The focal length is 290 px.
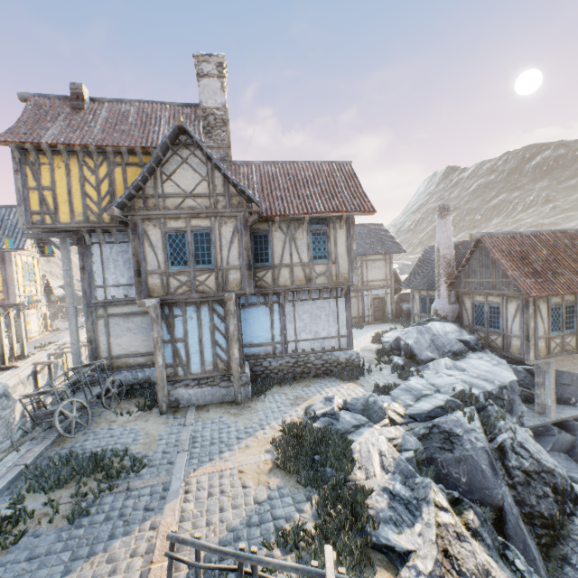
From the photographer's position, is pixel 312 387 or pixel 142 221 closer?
pixel 142 221

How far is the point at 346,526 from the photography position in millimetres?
5273

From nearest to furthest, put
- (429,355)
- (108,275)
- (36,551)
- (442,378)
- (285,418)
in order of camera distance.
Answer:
(36,551)
(285,418)
(442,378)
(108,275)
(429,355)

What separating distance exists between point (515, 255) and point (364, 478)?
44.5 feet

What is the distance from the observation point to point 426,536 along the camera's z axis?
15.3 ft

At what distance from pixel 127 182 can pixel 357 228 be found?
19625 millimetres

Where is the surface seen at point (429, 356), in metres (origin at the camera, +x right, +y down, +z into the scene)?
(6.40, 3.07, 13.18)

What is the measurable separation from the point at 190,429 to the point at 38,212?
9.77 meters

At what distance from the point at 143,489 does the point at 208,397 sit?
430 centimetres

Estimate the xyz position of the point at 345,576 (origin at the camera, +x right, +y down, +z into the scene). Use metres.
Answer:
(0.56, 2.86, 2.88)

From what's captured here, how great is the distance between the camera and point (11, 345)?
1939cm

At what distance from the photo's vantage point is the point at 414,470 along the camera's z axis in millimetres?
6449

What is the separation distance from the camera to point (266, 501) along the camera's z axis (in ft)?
19.6

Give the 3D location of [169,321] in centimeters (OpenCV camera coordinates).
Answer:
(-437, 117, 1055)

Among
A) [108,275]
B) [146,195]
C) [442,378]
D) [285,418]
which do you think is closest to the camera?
[285,418]

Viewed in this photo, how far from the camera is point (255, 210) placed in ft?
33.3

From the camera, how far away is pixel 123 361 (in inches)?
483

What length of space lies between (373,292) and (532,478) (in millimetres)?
17079

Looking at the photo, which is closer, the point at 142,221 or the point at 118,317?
the point at 142,221

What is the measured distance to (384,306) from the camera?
979 inches

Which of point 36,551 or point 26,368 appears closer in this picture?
point 36,551

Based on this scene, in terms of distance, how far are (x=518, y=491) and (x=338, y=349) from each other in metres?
7.21

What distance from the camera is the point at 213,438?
846 centimetres
